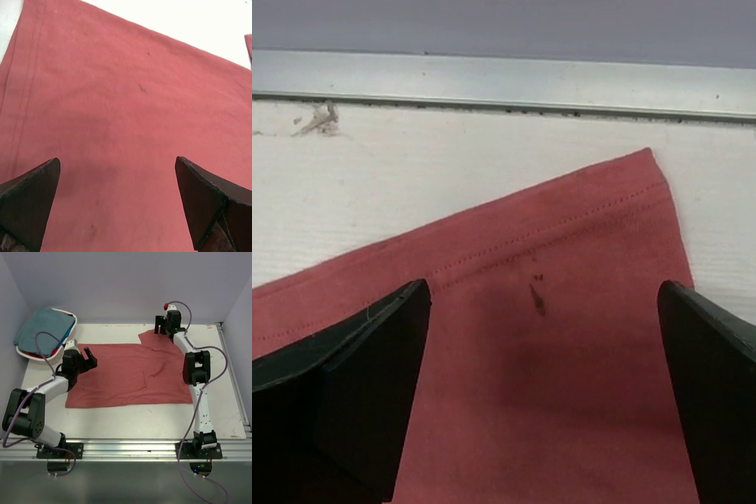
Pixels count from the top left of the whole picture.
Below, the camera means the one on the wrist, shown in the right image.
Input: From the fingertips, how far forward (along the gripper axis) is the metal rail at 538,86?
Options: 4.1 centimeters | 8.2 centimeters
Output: 8.2 centimeters
